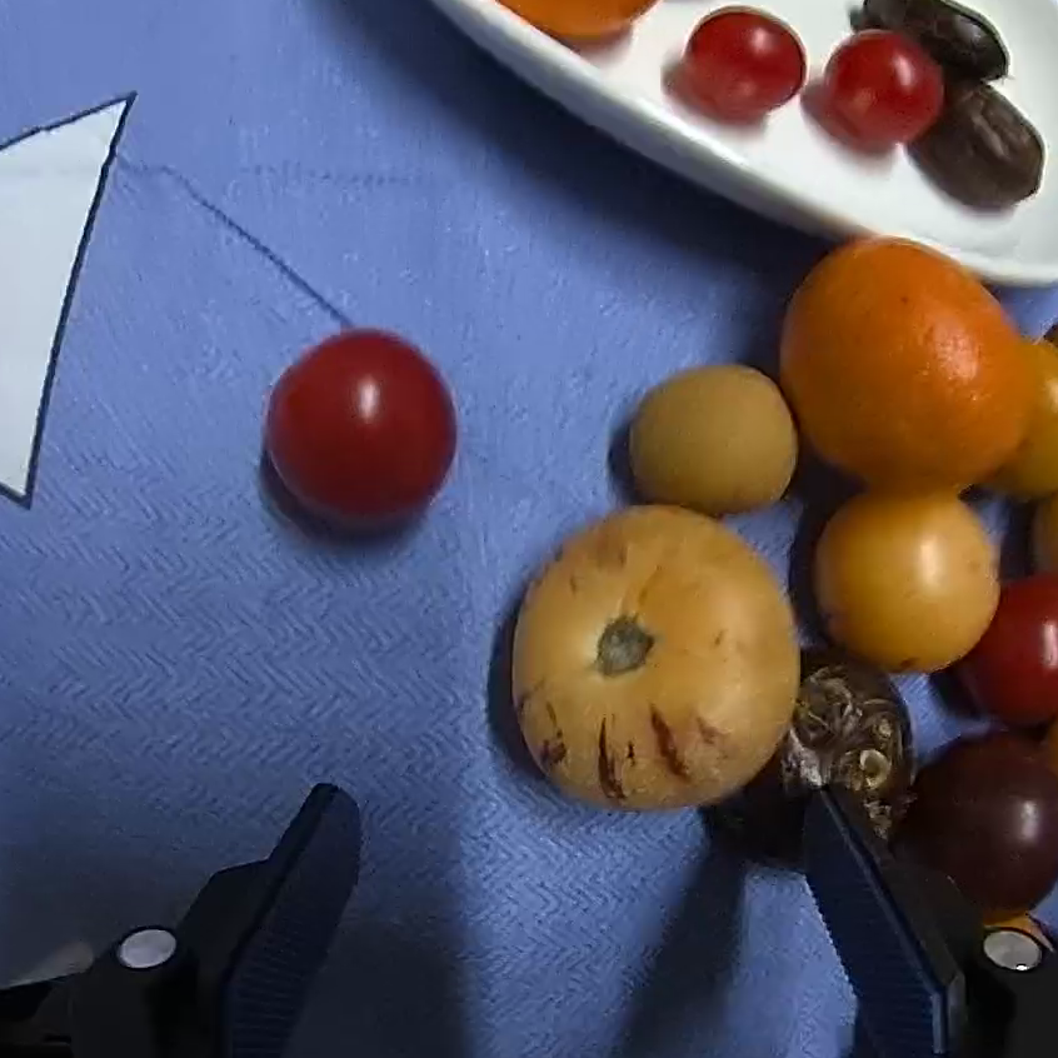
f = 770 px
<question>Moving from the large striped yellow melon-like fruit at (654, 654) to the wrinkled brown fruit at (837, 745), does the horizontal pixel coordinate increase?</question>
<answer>yes</answer>
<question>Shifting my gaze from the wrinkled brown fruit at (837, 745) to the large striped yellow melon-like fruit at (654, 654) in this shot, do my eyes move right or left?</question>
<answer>left</answer>
